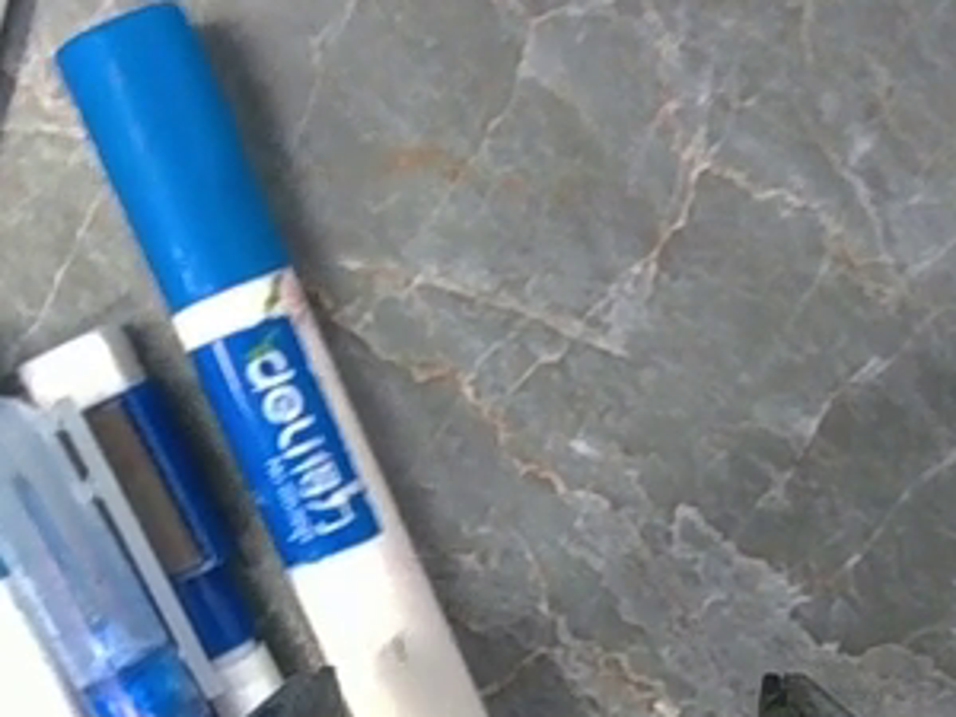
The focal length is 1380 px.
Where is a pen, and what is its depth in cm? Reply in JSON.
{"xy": [148, 94], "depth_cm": 14.7}
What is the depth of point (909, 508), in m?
0.173
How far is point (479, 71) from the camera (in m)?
0.161
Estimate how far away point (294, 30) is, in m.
0.159
